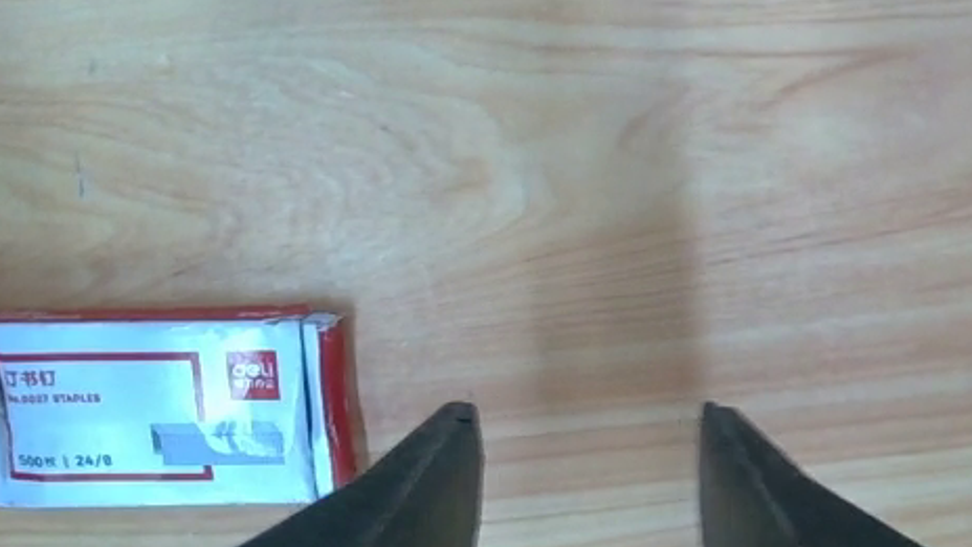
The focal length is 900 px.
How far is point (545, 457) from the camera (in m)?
0.19
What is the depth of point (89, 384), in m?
0.17
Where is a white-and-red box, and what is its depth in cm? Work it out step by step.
Position in the image: (162, 405)
Opposite edges: (155, 312), (156, 504)
Apparent size = √((156 − 155)² + (504 − 312)²) = 192 px
Real size ≈ 4.0 cm
Depth = focal length × real size / apparent size = 900 × 4.0 / 192 = 18.8 cm
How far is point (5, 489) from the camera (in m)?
0.18
